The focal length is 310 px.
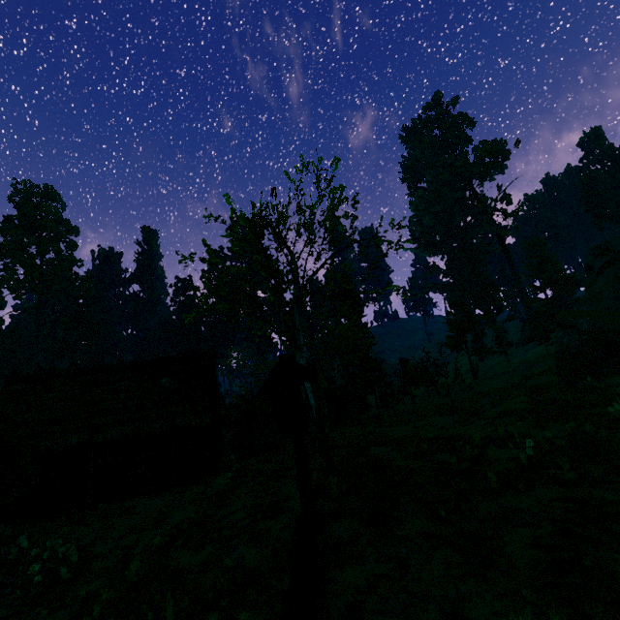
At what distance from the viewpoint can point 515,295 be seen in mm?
79062

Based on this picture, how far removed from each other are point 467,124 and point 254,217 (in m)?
76.6

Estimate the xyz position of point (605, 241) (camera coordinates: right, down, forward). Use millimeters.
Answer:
(32847, -7580, 34406)

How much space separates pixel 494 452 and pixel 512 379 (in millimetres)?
27456

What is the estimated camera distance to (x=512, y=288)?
3140 inches

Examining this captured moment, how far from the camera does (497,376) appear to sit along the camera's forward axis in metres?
37.6

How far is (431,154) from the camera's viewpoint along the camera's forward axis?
73.2 m

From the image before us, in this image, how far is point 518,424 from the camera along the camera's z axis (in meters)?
13.5

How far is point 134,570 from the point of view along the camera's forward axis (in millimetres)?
8008

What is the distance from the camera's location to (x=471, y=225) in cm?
7788

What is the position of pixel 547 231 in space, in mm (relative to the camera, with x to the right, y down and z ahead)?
(60656, -20136, 79062)

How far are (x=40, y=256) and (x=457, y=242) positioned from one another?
284ft

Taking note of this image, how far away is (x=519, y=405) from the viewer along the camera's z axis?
61.9 feet

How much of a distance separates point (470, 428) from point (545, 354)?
30262 mm

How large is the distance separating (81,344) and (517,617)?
78748 millimetres

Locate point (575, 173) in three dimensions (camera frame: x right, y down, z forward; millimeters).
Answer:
(67660, -34631, 78875)

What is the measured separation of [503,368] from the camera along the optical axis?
40.7m
